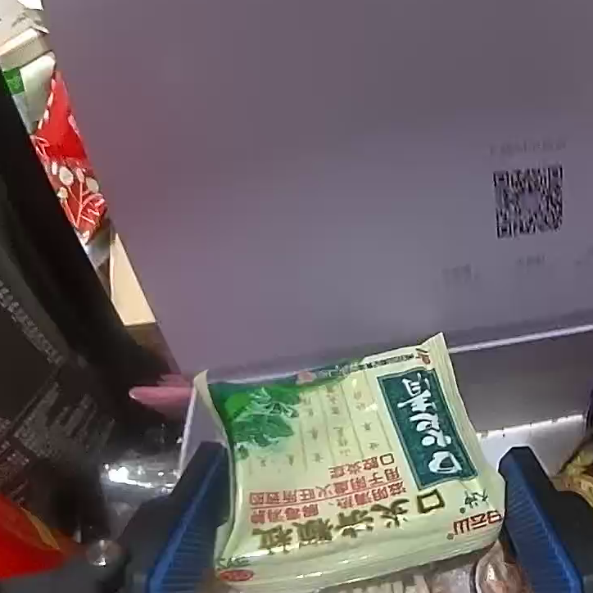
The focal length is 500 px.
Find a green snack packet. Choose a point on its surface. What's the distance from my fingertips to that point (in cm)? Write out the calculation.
Where the fingertips would meet: at (360, 452), depth ≈ 13.1 cm
Green snack packet: at (362, 476), depth ≈ 11.3 cm
Ahead = object depth − fingertip depth = 11.3 − 13.1 = -1.8 cm
Right of the fingertips ≈ 0.0 cm
Down from the fingertips ≈ 0.1 cm
Distance = √(ahead² + right² + down²) = √((-1.8)² + 0.0² + 0.1²) = 1.8 cm
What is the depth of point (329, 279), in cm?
13.6
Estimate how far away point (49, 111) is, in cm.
22.9
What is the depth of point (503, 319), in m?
0.14
